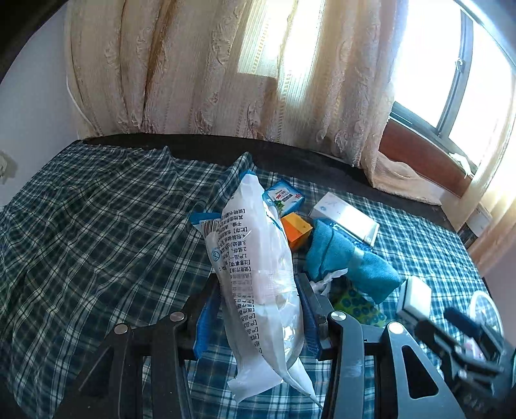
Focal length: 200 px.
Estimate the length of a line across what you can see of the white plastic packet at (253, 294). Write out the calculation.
Physical span ~ 4.0 cm
Opposite edges: (223, 301), (296, 286)
Apparent span = sqrt((296 - 223)**2 + (301 - 286)**2) = 75 px
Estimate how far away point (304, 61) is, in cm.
25.1
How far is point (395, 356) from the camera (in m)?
0.047
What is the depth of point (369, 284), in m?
0.171
